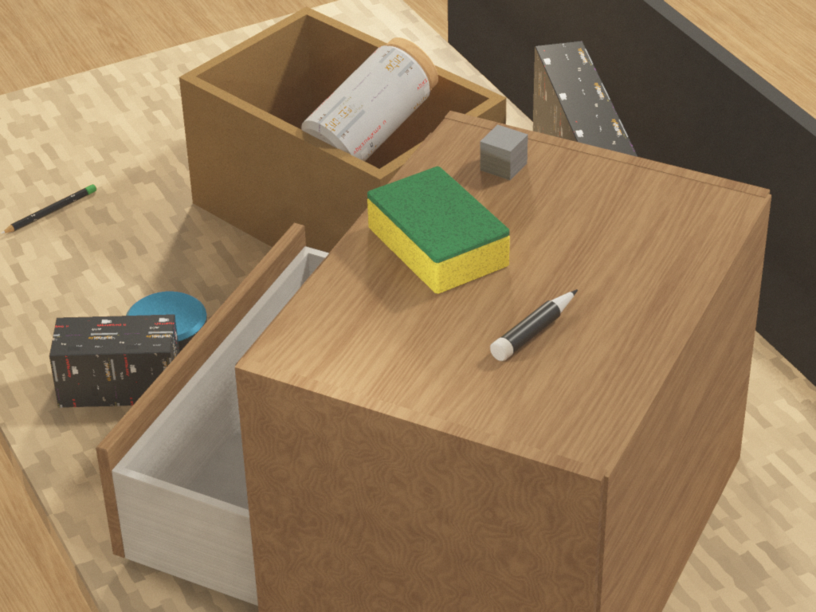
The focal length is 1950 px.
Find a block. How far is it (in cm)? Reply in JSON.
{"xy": [504, 152], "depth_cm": 170.5}
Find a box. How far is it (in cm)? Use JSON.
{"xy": [110, 358], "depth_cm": 192.7}
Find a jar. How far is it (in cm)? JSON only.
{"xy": [374, 99], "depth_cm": 203.6}
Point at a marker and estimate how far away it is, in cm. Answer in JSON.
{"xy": [530, 327], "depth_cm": 153.7}
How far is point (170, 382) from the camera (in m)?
1.774
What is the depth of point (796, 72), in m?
4.072
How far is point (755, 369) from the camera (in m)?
1.993
